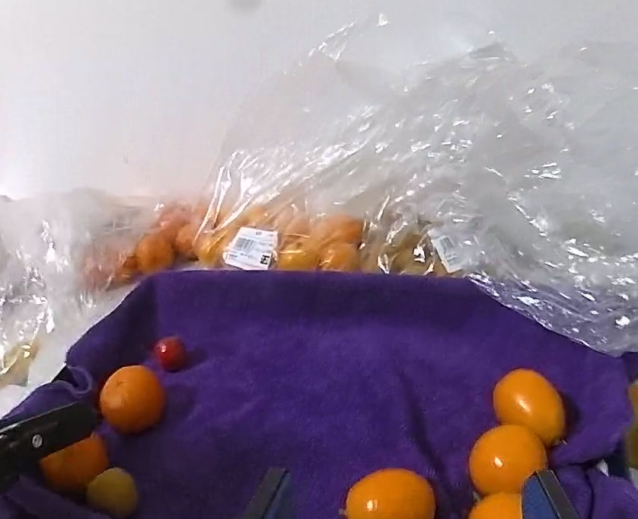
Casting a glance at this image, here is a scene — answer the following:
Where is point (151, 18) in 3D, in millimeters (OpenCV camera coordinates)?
(-200, -282, 467)

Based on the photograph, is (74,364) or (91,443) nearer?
(91,443)

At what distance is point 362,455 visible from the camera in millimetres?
213

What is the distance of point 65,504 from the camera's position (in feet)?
0.59

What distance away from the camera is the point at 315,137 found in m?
0.42

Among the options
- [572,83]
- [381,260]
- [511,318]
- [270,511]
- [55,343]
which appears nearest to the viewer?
[270,511]

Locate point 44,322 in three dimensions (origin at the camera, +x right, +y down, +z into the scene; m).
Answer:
(-0.257, 0.043, 0.380)

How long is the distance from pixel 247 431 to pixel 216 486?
3.8 centimetres

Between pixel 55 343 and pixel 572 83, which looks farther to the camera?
pixel 55 343

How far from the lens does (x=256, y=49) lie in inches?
17.71

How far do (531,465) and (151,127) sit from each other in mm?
528

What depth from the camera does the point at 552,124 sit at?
20.4 cm

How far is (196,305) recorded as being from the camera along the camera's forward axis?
349 millimetres

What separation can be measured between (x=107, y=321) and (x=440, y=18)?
37.1cm

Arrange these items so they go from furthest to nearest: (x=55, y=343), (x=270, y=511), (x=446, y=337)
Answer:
(x=55, y=343) → (x=446, y=337) → (x=270, y=511)

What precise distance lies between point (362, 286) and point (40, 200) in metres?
0.31

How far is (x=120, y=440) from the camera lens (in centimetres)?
25.4

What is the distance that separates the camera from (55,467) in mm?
202

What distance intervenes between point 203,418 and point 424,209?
21.1 cm

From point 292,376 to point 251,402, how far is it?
3.0cm

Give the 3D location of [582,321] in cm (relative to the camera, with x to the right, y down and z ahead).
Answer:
(14.0, 2.9, 22.1)

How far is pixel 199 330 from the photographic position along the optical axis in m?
0.34

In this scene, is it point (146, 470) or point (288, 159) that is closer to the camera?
point (146, 470)
